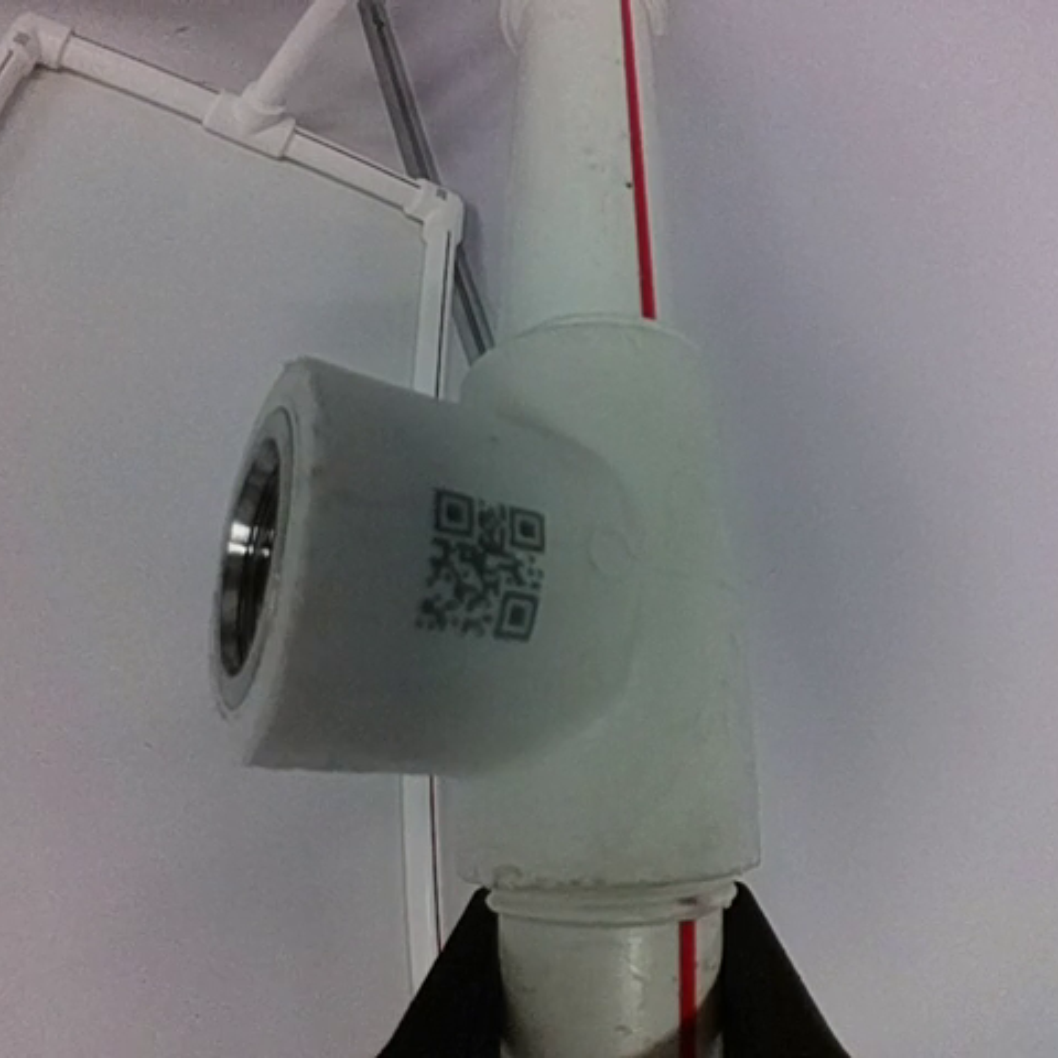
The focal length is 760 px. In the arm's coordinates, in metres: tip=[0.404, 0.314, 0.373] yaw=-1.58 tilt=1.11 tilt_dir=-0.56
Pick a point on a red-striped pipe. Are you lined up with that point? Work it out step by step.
Red-striped pipe: at (598, 984)
Going straight down, the gripper lands at: (120, 817)
Offset right in the picture ≈ -0.021 m, ignoring height (the point only appears right of the landing spot because of the viewpoint)
Offset up in the picture ≈ -0.006 m
Picture right, in the arm's axes = (cos(yaw), sin(yaw)) = (cos(-1.58), sin(-1.58)) = (-0.009, -1.000)
Picture up, in the arm's axes = (-sin(yaw), cos(yaw)) = (1.000, -0.009)
Move = offset right * picture right + offset up * picture up = -0.021 * (-0.009, -1.000) + (-0.006) * (1.000, -0.009) = (-0.006, 0.021) m
Goal = tip + move = (0.404, 0.314) + (-0.006, 0.021) = (0.398, 0.335) m
Distance to move = sqrt((-0.006)^2 + 0.021^2) = 0.022 m
Lined up (within 0.02 m)? 0.022 >= 0.02, so no
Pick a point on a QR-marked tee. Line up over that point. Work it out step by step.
QR-marked tee: at (499, 642)
Going straight down, the gripper lands at: (120, 817)
Offset right in the picture ≈ -0.039 m, ignoring height (the point only appears right of the landing spot because of the viewpoint)
Offset up in the picture ≈ 0.027 m
Picture right, in the arm's axes = (cos(yaw), sin(yaw)) = (cos(-1.58), sin(-1.58)) = (-0.009, -1.000)
Picture up, in the arm's axes = (-sin(yaw), cos(yaw)) = (1.000, -0.009)
Move = offset right * picture right + offset up * picture up = -0.039 * (-0.009, -1.000) + 0.027 * (1.000, -0.009) = (0.027, 0.039) m
Goal = tip + move = (0.404, 0.314) + (0.027, 0.039) = (0.431, 0.353) m
Distance to move = sqrt(0.027^2 + 0.039^2) = 0.047 m
Lined up already (within 0.02 m)? 0.047 >= 0.02, so no
